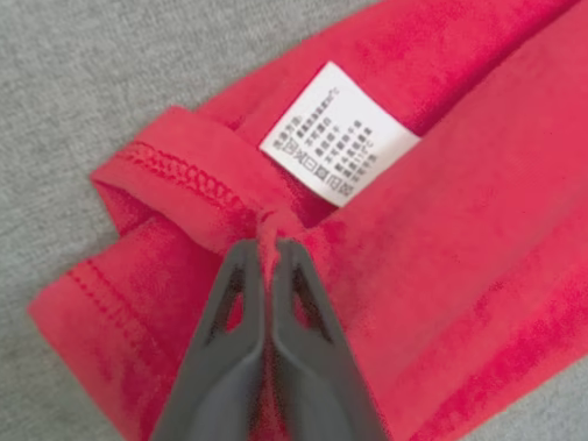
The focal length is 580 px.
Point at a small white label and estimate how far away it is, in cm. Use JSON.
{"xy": [337, 140], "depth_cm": 14.4}
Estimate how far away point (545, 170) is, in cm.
14.7
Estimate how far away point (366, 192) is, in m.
0.145
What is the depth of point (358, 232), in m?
0.143
